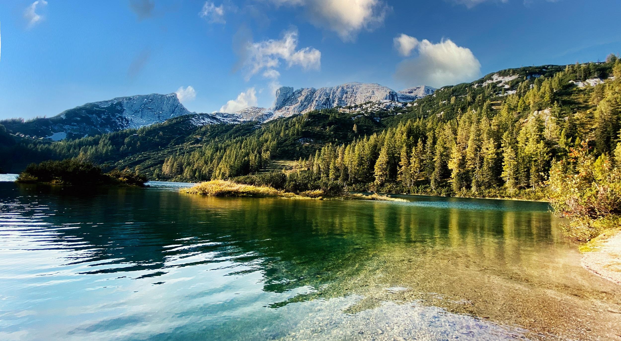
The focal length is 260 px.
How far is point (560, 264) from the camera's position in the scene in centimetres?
1178

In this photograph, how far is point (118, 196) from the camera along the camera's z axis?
38.6 meters

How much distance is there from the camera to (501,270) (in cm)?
1080

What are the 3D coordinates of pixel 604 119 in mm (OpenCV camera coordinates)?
(89461, -15496, 79562)

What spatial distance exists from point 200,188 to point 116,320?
1949 inches

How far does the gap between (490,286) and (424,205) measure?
1605 inches

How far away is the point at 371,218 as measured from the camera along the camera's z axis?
27188 mm

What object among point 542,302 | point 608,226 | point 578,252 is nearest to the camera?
point 542,302

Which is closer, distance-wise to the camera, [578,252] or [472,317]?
[472,317]

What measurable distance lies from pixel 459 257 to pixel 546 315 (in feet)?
20.0

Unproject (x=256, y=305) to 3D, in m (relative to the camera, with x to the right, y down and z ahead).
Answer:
(-1.45, 3.63, 7.06)

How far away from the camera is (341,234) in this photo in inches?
704

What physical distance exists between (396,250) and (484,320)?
25.0 feet

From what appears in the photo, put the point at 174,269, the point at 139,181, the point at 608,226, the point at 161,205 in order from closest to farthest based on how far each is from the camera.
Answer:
the point at 174,269 < the point at 608,226 < the point at 161,205 < the point at 139,181

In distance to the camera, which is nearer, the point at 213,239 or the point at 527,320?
the point at 527,320

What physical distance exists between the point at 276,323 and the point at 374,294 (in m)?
3.41

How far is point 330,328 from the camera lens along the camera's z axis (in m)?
5.91

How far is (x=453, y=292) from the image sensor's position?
8.42m

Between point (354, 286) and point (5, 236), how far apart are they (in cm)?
1751

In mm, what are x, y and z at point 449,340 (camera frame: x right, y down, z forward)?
(2958, 3612, 5574)

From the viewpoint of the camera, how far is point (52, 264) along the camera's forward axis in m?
9.55

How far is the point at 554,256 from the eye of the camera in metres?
13.3

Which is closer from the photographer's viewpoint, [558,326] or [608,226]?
[558,326]
